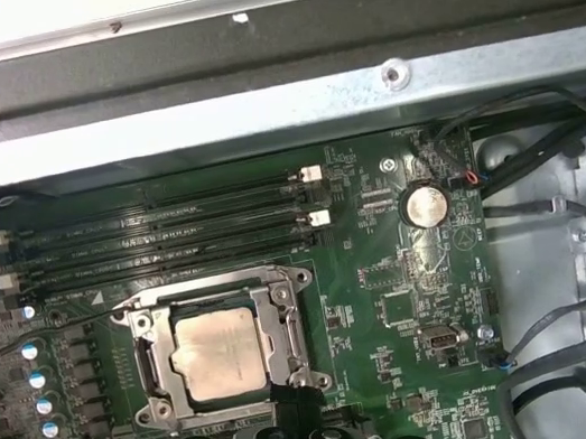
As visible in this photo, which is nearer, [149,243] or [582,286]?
[149,243]

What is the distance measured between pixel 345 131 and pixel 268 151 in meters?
0.04

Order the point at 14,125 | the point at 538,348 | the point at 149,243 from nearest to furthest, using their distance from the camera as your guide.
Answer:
1. the point at 14,125
2. the point at 149,243
3. the point at 538,348

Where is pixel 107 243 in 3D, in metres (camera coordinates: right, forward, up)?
(-0.093, 0.217, -0.012)

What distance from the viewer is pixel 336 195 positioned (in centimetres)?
22.6

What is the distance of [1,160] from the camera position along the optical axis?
2.69 inches

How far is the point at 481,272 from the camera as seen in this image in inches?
9.26

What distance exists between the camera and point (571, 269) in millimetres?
254

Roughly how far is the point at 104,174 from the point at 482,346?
0.693ft

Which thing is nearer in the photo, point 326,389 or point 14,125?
point 14,125

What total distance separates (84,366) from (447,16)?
0.22 meters

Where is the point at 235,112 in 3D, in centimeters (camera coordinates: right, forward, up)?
(-0.9, 7.1, 1.7)

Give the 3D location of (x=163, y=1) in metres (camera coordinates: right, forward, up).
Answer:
(-0.071, 0.239, 0.118)

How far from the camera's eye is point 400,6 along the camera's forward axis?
7.1cm

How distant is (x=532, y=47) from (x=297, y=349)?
179 mm

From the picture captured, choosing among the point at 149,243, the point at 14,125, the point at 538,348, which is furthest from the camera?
the point at 538,348

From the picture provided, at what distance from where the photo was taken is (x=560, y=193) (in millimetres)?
253

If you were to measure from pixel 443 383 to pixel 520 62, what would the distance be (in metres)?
0.20

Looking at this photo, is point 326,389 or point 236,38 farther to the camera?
point 326,389

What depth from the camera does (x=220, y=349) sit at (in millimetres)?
217

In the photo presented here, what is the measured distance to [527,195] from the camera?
0.826ft

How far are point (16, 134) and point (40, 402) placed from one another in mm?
195

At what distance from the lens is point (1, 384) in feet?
0.71
